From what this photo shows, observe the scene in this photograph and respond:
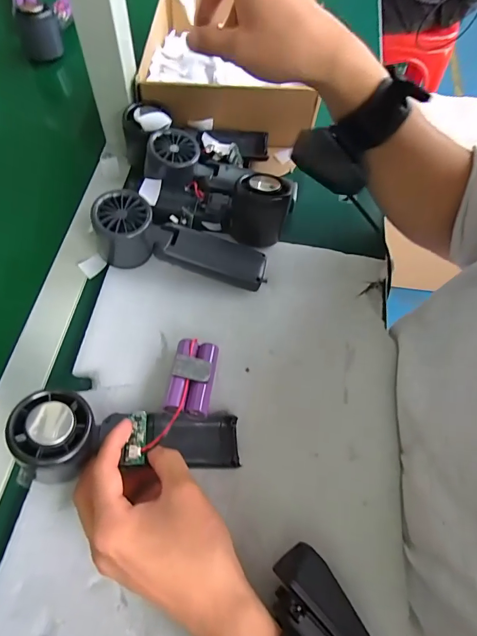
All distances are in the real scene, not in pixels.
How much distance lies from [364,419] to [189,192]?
0.280 metres

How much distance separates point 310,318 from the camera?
0.356 meters

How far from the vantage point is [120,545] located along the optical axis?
0.648ft

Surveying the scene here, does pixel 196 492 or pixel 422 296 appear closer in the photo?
pixel 196 492

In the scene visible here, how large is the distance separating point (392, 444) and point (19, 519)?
0.961 feet

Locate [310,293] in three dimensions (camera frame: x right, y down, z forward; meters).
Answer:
(0.068, -0.022, 0.373)

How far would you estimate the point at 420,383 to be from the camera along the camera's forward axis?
0.964ft

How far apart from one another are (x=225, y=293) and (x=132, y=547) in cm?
22.5

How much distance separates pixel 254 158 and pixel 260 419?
292 millimetres

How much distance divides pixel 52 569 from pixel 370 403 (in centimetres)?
27.3

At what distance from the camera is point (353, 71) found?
11.48 inches

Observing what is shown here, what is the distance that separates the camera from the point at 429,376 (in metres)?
0.288

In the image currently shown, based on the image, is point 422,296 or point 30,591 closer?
point 30,591

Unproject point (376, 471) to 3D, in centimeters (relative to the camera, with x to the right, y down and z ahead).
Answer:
(10.5, 12.1, 29.5)

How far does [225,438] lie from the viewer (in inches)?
11.46

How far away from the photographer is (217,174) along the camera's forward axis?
1.338 feet

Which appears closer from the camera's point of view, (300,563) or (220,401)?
(300,563)

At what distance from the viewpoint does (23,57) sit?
20.54 inches

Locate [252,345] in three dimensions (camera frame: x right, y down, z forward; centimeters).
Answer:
(1.1, 2.6, 33.9)

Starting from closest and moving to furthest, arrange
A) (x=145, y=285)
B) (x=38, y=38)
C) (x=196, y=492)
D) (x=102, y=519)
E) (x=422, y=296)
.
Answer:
(x=102, y=519) → (x=196, y=492) → (x=145, y=285) → (x=38, y=38) → (x=422, y=296)

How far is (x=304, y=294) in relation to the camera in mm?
372

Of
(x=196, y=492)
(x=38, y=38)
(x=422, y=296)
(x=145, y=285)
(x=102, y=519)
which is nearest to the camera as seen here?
(x=102, y=519)

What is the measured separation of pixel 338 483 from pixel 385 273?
210mm
